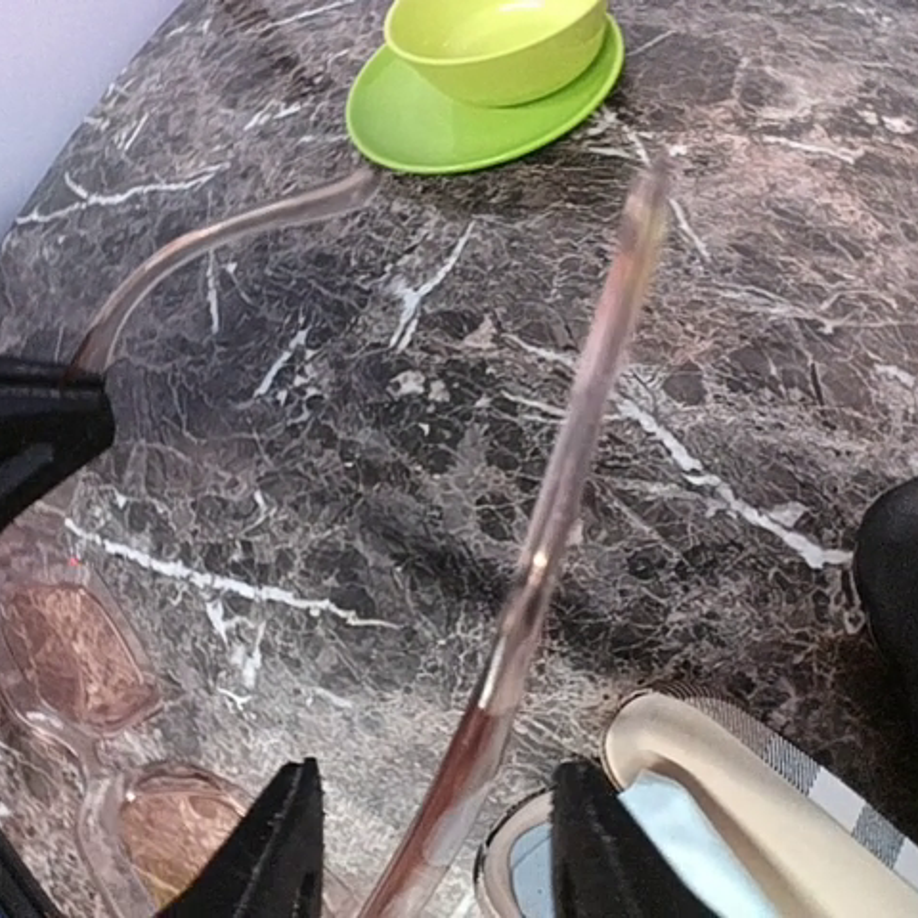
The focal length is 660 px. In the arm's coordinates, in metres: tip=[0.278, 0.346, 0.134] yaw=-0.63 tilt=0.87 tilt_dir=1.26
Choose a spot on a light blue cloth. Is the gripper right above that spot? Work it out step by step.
Light blue cloth: at (658, 802)
Where the gripper would land: (569, 740)
Gap right in the picture ≈ 0.030 m
Gap up in the picture ≈ -0.019 m
Picture right, in the arm's axes = (cos(yaw), sin(yaw)) = (cos(-0.63), sin(-0.63)) = (0.808, -0.589)
Picture up, in the arm's axes = (-sin(yaw), cos(yaw)) = (0.589, 0.808)
Move = gap right * picture right + gap up * picture up = 0.030 * (0.808, -0.589) + (-0.019) * (0.589, 0.808) = (0.013, -0.033) m
New position = tip + move = (0.278, 0.346) + (0.013, -0.033) = (0.291, 0.313) m
Distance to move = sqrt(0.013^2 + (-0.033)^2) = 0.035 m
Lined up (within 0.02 m)? 0.035 >= 0.02, so no
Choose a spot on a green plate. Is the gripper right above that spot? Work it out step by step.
Green plate: at (404, 125)
Where the gripper would land: (569, 740)
Gap right in the picture ≈ -0.060 m
Gap up in the picture ≈ 0.294 m
Picture right, in the arm's axes = (cos(yaw), sin(yaw)) = (cos(-0.63), sin(-0.63)) = (0.808, -0.589)
Picture up, in the arm's axes = (-sin(yaw), cos(yaw)) = (0.589, 0.808)
Move = gap right * picture right + gap up * picture up = -0.060 * (0.808, -0.589) + 0.294 * (0.589, 0.808) = (0.125, 0.273) m
New position = tip + move = (0.278, 0.346) + (0.125, 0.273) = (0.403, 0.619) m
Distance to move = sqrt(0.125^2 + 0.273^2) = 0.300 m
Lined up (within 0.02 m)? 0.300 >= 0.02, so no
